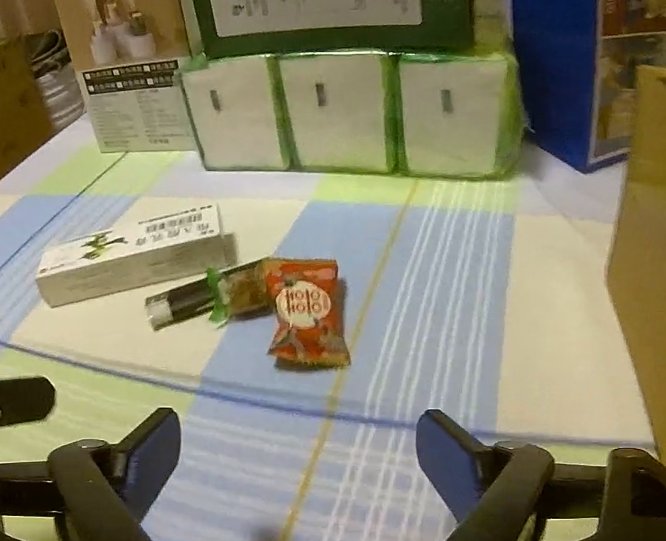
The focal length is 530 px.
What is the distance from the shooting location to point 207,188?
420 mm

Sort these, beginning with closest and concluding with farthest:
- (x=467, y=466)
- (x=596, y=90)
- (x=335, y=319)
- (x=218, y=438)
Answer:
1. (x=467, y=466)
2. (x=218, y=438)
3. (x=335, y=319)
4. (x=596, y=90)

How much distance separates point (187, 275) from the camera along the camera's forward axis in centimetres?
33.3

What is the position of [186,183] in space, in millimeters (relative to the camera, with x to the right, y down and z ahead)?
(-121, -73, 432)

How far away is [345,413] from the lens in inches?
9.47

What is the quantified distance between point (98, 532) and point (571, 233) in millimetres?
329

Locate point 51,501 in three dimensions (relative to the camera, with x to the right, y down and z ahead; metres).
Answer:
(-0.047, 0.039, 0.075)

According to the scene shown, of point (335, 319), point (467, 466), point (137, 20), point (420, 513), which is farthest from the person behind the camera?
point (137, 20)

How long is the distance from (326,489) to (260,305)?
0.379 ft

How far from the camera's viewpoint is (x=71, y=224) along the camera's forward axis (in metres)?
0.403

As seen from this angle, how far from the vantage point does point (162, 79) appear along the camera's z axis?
43.7 cm

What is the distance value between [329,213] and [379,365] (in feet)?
0.463

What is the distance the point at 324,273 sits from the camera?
29.2cm

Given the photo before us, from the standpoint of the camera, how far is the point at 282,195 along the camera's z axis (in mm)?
396

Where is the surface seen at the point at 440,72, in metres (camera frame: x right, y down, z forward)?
(0.074, -0.134, 0.343)

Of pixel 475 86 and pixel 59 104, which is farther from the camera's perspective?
pixel 59 104

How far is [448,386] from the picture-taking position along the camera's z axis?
0.246 metres

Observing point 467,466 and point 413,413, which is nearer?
point 467,466

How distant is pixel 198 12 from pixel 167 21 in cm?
5.4

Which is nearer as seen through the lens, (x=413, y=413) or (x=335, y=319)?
(x=413, y=413)

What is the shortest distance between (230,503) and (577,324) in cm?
19.5

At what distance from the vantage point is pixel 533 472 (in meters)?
0.083

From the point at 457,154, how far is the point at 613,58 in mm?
142
